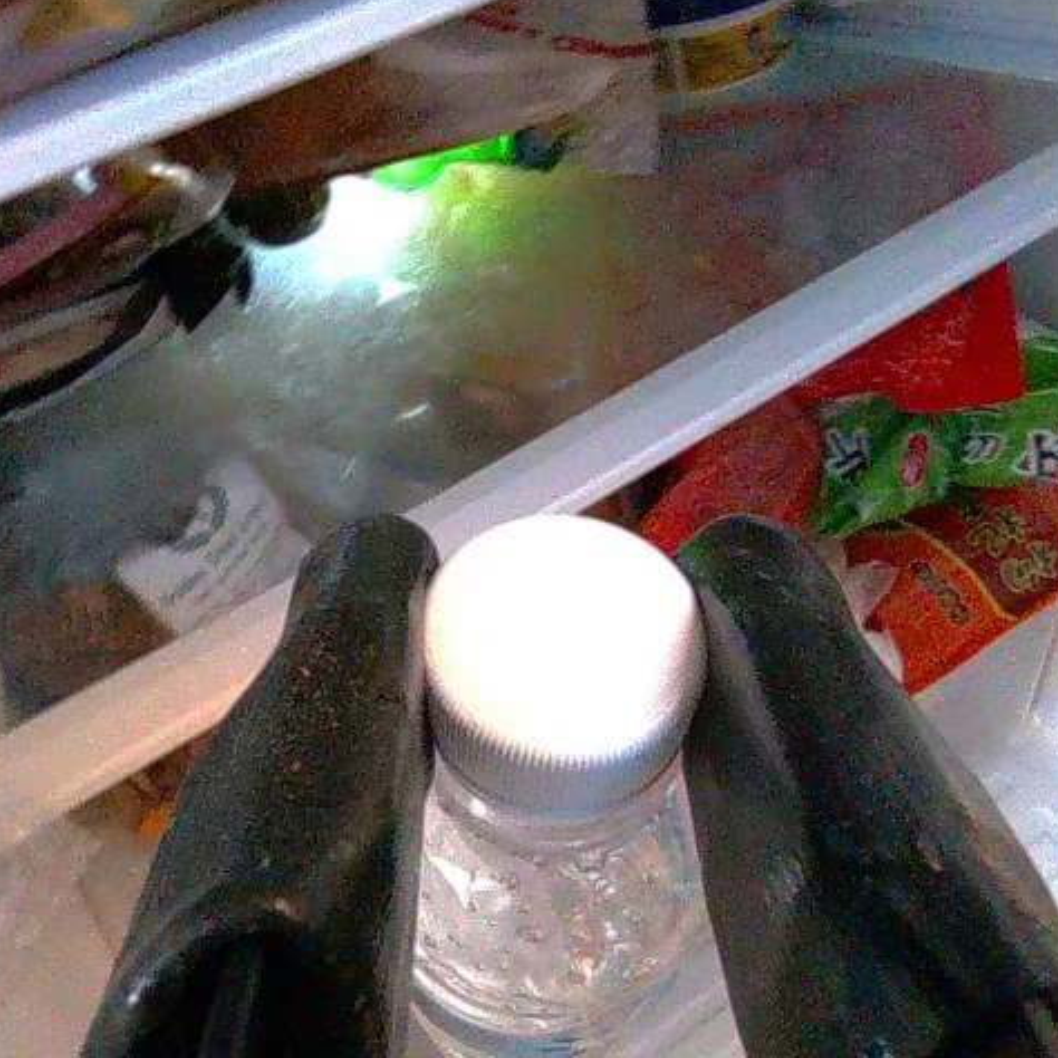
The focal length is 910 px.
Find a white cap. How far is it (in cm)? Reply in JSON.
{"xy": [565, 655], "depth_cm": 8.1}
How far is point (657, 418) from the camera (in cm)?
31.8
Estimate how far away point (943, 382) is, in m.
0.40
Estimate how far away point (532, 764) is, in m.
0.08
